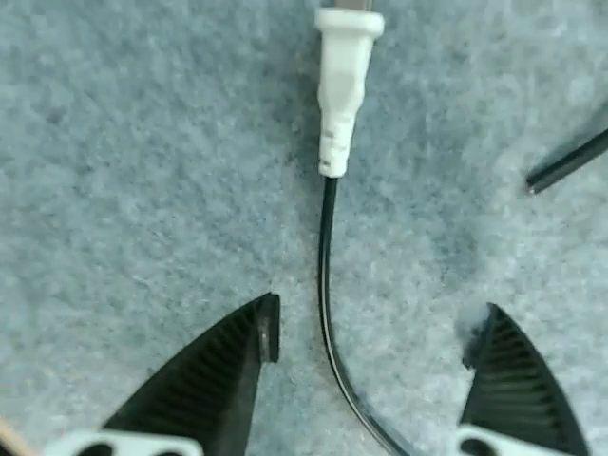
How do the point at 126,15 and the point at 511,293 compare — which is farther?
the point at 511,293

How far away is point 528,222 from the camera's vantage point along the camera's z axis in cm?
12.5

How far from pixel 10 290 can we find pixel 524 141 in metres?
0.155

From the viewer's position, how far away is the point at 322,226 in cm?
12.2

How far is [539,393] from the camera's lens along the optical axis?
88 millimetres

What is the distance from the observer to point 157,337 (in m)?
0.133

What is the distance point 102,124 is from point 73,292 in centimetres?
5.1

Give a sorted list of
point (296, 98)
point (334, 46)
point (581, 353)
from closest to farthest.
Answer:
1. point (334, 46)
2. point (296, 98)
3. point (581, 353)

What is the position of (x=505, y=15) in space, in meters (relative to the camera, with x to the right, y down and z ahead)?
(0.049, -0.054, 0.109)

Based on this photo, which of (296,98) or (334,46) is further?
(296,98)

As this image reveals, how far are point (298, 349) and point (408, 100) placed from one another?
0.266 ft

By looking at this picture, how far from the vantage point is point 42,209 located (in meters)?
0.121

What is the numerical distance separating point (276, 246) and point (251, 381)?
39mm

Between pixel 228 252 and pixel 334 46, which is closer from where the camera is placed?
pixel 334 46

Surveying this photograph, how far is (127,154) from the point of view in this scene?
11.7cm

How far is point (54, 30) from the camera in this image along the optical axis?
108 millimetres

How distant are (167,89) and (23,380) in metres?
0.103

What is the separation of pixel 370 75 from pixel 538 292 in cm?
8.2

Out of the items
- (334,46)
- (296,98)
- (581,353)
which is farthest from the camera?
(581,353)

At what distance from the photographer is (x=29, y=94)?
11.2 cm

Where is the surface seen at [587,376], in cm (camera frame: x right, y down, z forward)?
(8.9, 4.8, 13.9)

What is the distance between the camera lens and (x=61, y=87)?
0.112m

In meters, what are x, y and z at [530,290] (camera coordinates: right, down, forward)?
(0.066, 0.019, 0.131)
